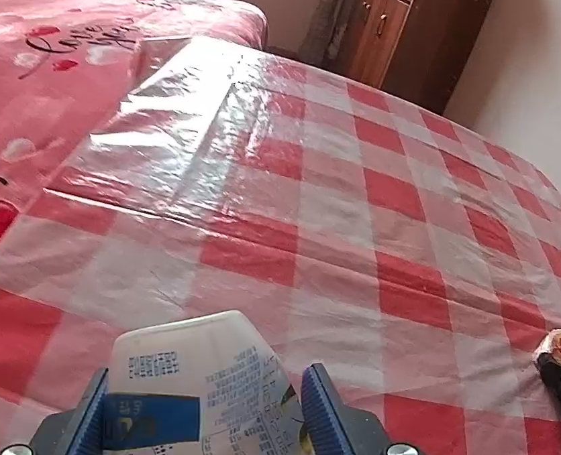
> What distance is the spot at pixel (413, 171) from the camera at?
40.1 centimeters
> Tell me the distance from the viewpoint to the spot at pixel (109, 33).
79.5 centimeters
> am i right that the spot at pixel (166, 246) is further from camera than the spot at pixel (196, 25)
no
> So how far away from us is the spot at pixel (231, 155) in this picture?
32.1 centimeters
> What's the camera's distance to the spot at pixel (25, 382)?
14.6 centimeters
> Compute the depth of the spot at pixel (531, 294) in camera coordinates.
31.7 centimeters
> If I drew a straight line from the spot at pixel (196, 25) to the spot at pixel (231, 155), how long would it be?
81.4 centimeters
